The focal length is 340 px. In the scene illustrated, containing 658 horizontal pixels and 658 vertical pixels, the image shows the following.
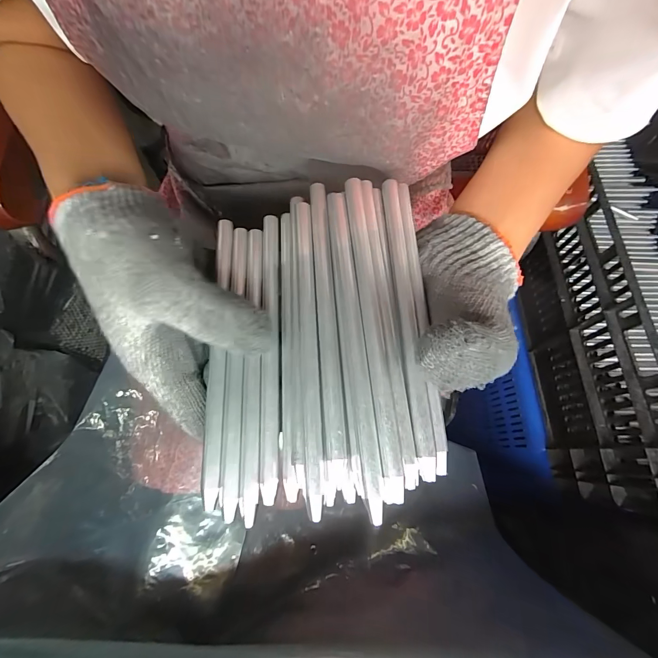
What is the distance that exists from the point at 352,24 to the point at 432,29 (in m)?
0.04

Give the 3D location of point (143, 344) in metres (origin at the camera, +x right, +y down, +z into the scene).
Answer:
(-0.089, 0.007, 0.161)

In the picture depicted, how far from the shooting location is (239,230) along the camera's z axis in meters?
0.20

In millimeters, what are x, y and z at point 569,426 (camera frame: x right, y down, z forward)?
(328, 133, 459)

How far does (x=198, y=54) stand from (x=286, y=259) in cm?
9.7

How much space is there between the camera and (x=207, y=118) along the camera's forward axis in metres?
0.18

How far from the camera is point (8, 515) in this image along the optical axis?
0.27 m

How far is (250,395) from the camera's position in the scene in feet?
0.55

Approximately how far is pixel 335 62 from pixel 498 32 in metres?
0.07

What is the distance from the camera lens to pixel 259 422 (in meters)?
0.16

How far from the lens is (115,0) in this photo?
0.14 meters

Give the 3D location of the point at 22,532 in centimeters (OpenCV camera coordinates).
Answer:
(-24.1, 16.0, 26.5)

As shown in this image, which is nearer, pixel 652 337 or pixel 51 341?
pixel 652 337

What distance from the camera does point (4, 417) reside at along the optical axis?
0.60 meters

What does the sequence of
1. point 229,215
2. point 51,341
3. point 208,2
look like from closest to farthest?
1. point 208,2
2. point 229,215
3. point 51,341

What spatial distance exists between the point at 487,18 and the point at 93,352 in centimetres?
105.6

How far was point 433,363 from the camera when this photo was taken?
115mm

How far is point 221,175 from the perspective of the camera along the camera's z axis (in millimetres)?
274

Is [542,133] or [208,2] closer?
[208,2]

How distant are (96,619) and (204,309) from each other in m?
0.26

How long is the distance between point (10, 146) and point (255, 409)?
0.35 metres

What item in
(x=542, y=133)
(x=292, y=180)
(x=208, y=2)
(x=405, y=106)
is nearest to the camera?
(x=208, y=2)

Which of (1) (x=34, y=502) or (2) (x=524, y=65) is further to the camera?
(1) (x=34, y=502)
